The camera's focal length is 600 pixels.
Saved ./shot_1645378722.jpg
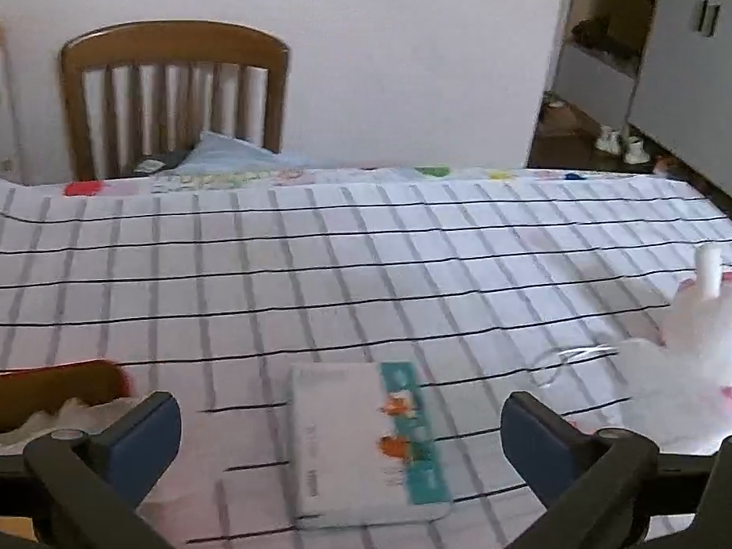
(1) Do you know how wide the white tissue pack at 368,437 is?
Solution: Roughly 8.5 centimeters
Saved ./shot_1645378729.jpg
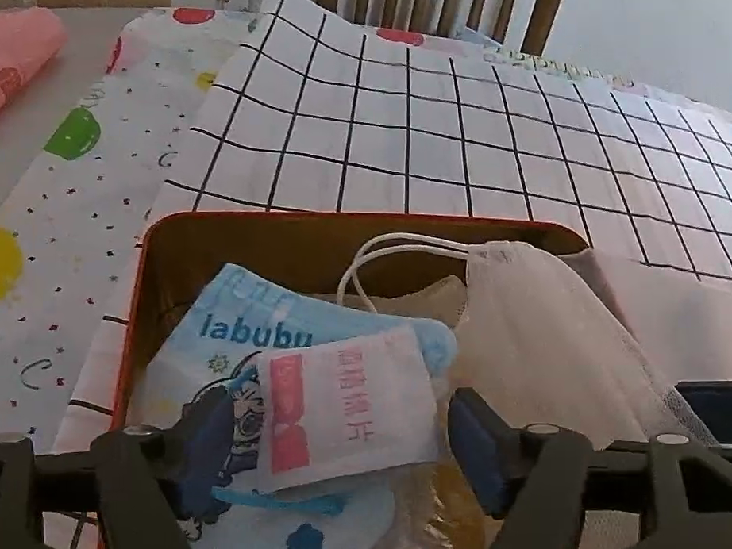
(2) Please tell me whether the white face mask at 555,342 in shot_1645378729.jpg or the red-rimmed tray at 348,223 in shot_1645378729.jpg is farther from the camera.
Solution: The red-rimmed tray
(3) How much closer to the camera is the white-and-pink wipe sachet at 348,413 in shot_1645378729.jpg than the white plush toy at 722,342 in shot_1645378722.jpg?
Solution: 22.4 centimeters
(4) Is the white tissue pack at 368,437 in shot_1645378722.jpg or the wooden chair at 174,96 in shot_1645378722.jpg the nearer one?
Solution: The white tissue pack
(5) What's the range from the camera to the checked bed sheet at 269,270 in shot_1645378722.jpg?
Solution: Roughly 49.2 centimeters
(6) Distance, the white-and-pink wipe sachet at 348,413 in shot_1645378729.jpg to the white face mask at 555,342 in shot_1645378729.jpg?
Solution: Roughly 6.3 centimeters
